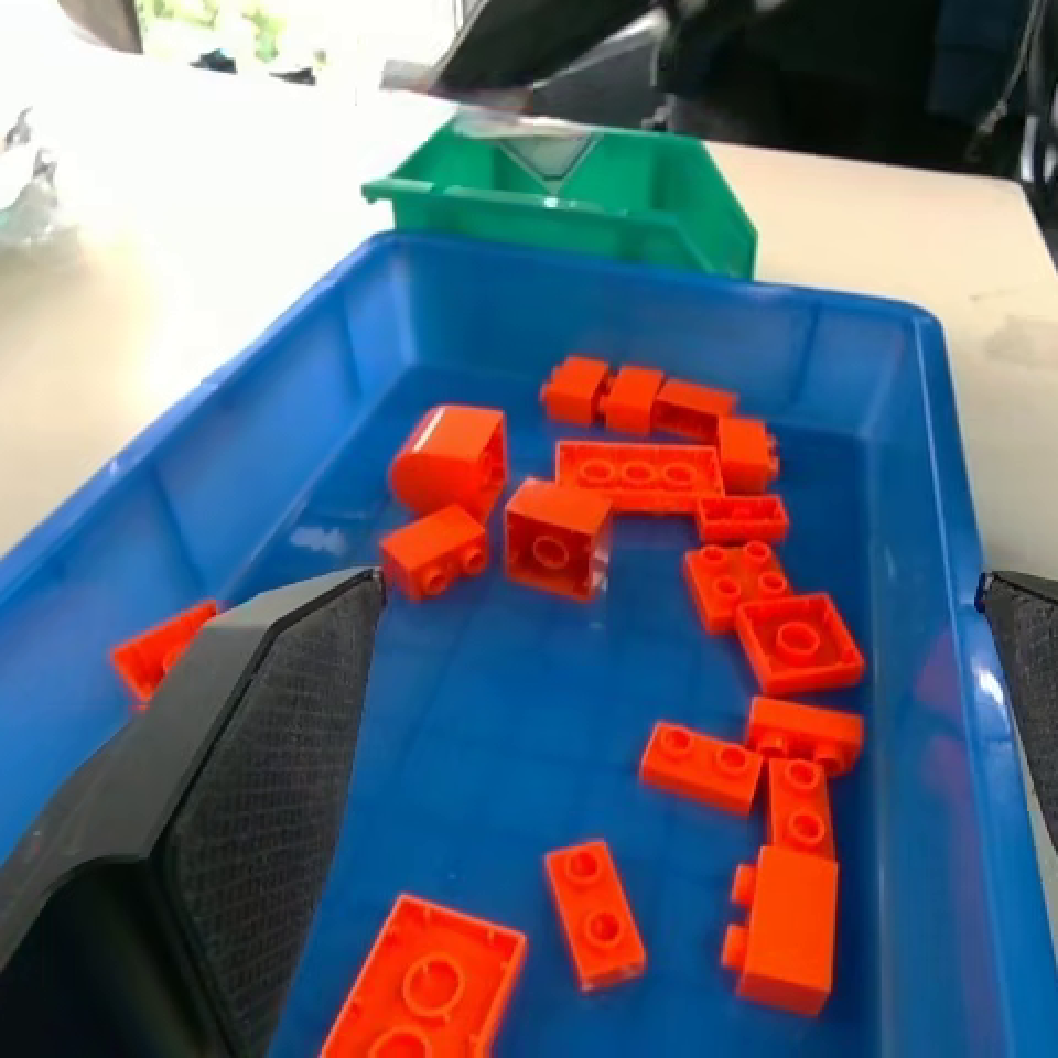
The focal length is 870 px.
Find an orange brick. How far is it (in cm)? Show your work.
Pixel: (596, 920)
Opposite edges: (574, 847), (617, 982)
Size in pixels = √((617 − 574)² + (982 − 847)²) = 142 px
True size ≈ 3.1 cm
Distance from the camera = focal length × true size / size in pixels = 870 × 3.1 / 142 = 19.0 cm
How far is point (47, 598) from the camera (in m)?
0.204
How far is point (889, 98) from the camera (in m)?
0.844
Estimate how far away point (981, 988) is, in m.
0.148
